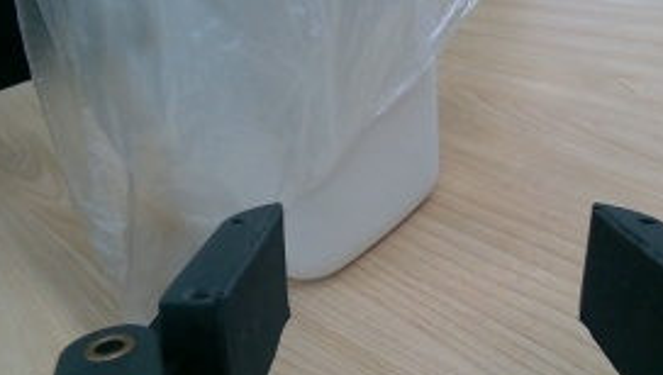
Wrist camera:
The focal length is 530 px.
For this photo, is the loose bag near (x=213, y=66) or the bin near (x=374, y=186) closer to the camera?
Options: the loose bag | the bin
the loose bag

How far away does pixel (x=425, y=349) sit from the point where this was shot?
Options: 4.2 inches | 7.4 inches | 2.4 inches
7.4 inches

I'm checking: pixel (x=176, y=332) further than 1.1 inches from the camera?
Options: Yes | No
Yes

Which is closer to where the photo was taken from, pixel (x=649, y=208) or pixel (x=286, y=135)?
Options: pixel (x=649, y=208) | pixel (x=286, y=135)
pixel (x=286, y=135)

